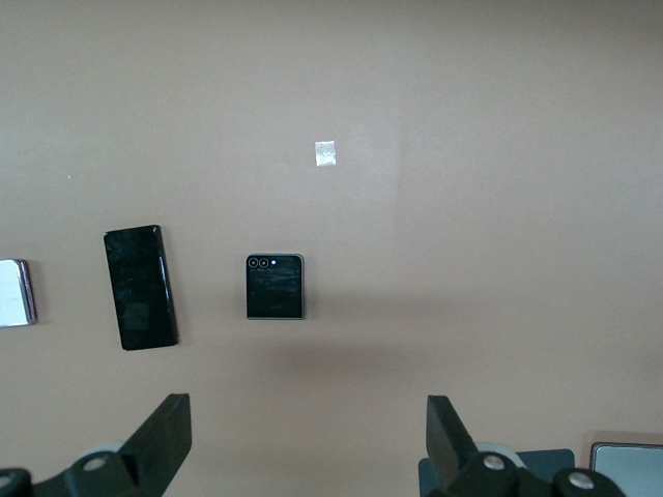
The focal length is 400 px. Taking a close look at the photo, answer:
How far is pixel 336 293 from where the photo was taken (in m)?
0.517

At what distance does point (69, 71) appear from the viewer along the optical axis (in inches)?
19.56

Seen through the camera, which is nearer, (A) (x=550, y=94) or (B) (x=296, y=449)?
(A) (x=550, y=94)

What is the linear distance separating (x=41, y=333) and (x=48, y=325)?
0.048 feet

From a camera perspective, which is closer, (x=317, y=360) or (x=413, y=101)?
(x=413, y=101)

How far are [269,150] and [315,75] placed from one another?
0.108 metres

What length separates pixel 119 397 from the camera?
53.6 cm

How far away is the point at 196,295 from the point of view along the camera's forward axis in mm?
522

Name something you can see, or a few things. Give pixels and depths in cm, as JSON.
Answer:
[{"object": "squarish phone", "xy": [275, 287], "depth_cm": 51.3}]

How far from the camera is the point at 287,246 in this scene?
1.681ft

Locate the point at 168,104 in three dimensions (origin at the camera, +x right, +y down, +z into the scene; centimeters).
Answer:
(-20.8, -18.6, 49.8)

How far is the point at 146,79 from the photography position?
0.495m

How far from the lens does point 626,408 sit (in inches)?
20.56

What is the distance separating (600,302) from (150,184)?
0.594 m

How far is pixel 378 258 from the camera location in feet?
1.678

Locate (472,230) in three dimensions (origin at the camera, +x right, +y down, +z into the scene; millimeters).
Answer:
(174, -29, 505)

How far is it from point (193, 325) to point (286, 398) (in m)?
0.156
